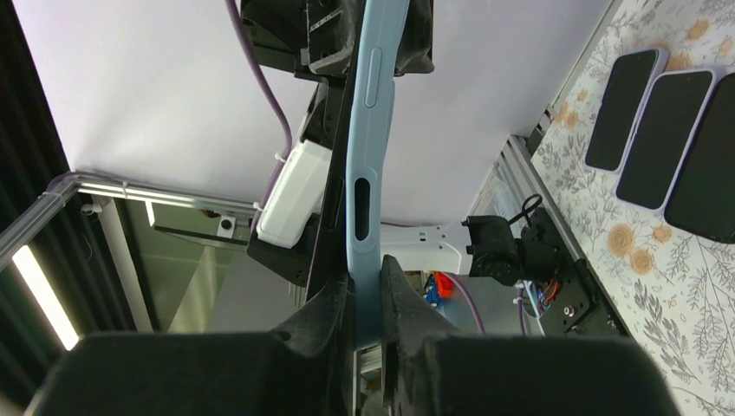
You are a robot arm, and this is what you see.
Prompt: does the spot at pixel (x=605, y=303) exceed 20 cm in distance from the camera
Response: yes

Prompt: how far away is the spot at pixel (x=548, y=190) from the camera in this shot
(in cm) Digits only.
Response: 62.0

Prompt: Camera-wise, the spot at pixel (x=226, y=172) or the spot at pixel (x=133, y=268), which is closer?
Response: spot at pixel (x=226, y=172)

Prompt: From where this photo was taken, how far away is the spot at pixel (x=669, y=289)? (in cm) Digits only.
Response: 38.3

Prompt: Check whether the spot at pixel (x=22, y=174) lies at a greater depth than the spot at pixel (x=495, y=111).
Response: yes

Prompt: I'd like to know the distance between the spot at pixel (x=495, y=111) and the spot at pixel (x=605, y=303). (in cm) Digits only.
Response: 42.1

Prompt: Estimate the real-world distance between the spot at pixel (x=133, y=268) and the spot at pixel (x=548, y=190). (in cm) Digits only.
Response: 354.1

